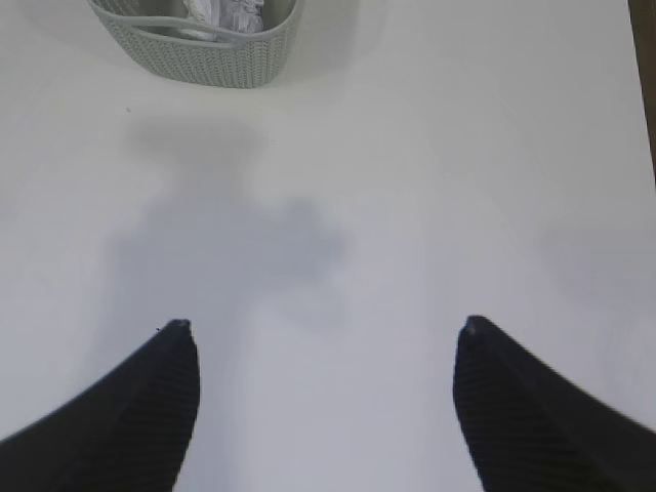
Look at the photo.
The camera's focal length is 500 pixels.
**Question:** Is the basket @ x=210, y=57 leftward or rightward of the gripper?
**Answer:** left

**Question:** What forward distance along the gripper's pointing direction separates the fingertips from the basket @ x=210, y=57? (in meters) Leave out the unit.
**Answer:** 0.289

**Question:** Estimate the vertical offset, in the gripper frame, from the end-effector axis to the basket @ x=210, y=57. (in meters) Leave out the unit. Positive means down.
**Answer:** -0.033

